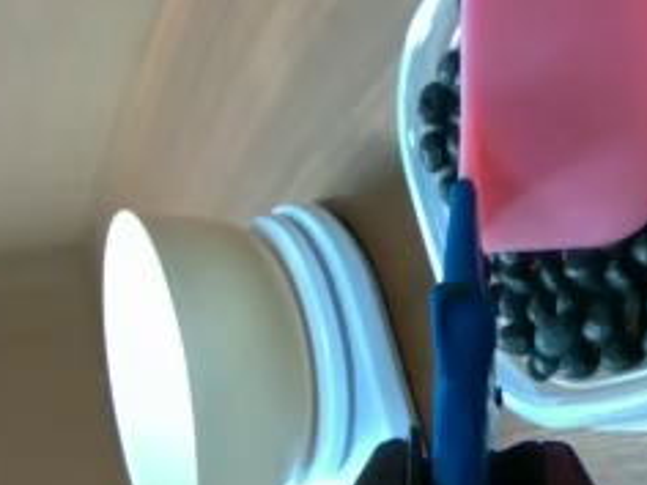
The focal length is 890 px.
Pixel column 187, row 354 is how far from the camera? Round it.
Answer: About 39 cm from the camera.
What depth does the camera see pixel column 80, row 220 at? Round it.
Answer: About 119 cm.
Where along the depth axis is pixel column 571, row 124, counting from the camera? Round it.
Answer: It's roughly 13 cm from the lens.
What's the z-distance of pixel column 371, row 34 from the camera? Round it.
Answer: Looks like 41 cm.
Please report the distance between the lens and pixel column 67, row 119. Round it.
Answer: I'd estimate 92 cm.
